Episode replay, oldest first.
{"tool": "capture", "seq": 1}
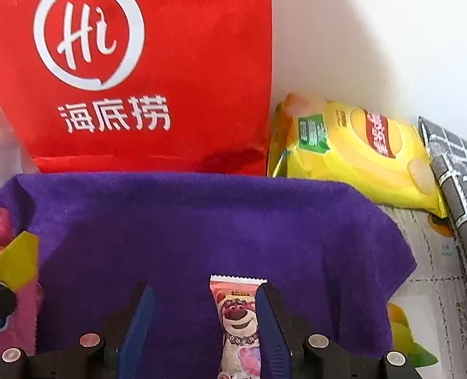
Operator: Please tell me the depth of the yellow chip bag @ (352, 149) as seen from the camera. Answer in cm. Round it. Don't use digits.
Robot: twenty-two centimetres
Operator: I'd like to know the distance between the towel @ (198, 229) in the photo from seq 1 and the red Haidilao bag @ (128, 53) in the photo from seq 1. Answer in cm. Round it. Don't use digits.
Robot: fourteen centimetres
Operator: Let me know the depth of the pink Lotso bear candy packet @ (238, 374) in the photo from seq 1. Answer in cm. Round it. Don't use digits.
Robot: twelve centimetres
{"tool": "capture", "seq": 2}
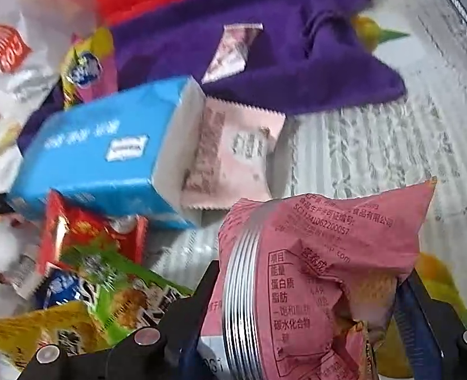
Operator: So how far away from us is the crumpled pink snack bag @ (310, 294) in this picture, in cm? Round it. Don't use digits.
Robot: eight centimetres
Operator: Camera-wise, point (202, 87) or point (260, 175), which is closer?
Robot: point (260, 175)
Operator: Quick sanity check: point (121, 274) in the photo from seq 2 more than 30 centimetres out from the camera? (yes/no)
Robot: no
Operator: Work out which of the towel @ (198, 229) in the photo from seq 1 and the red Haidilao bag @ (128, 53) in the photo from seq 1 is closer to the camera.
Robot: the red Haidilao bag
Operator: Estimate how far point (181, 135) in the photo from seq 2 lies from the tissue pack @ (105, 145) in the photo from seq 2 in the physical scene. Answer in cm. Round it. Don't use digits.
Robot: five centimetres
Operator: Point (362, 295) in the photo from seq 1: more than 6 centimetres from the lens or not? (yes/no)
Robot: yes
